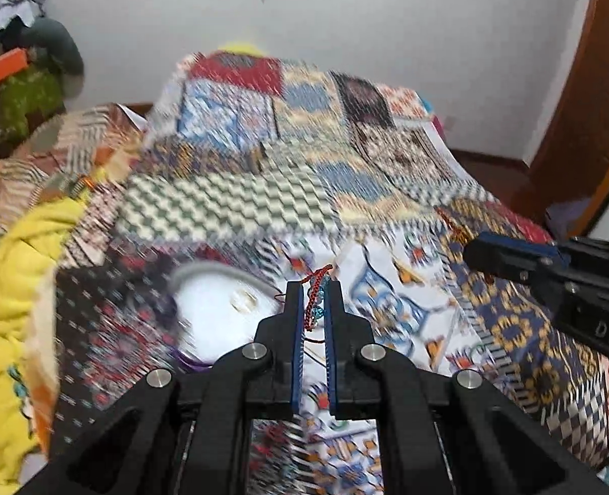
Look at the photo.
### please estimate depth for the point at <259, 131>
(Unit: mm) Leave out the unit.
615

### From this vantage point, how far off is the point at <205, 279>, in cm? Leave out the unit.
26.6

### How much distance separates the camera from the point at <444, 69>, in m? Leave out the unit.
1.391

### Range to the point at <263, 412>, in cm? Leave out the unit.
7.2

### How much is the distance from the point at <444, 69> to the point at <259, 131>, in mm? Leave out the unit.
1379

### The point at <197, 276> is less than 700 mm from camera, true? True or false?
true

